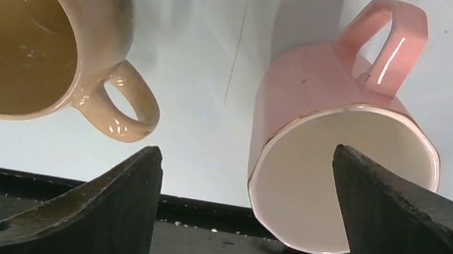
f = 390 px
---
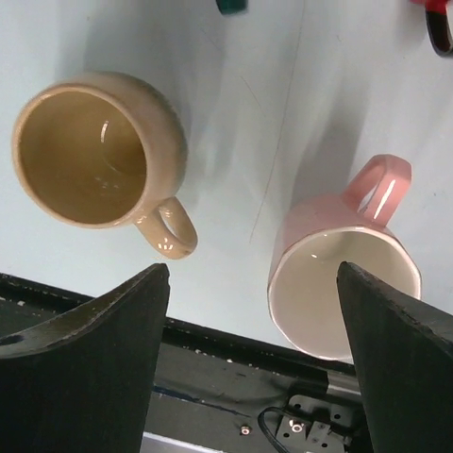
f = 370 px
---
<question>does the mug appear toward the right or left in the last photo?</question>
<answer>left</answer>
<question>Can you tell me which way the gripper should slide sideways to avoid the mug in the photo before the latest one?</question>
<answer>right</answer>
